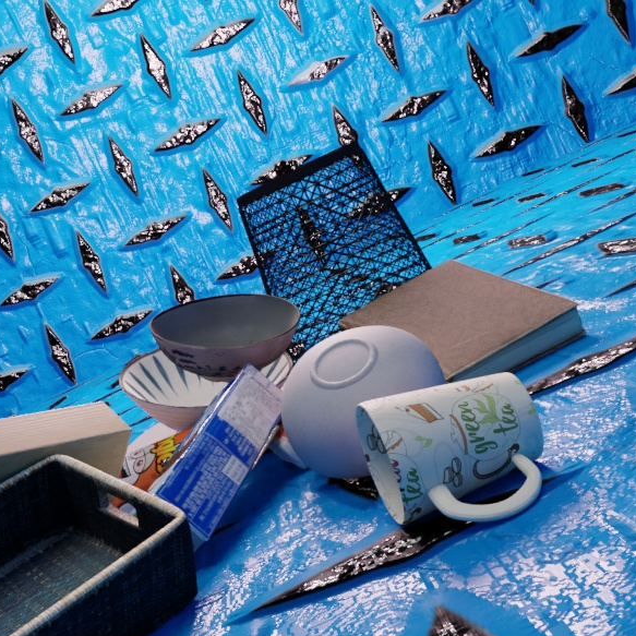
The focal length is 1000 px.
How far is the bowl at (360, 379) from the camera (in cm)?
78.6
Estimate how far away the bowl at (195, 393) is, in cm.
102.8
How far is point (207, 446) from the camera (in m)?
0.798
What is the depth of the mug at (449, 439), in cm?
61.6
